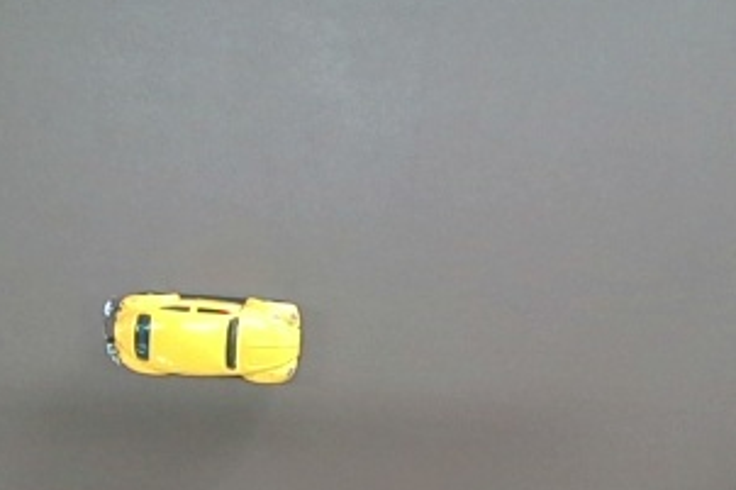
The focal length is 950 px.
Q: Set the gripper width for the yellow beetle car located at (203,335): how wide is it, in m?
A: about 0.05 m
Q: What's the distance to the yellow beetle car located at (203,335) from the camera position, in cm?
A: about 52 cm
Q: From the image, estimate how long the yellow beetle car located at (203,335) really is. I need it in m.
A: about 0.11 m
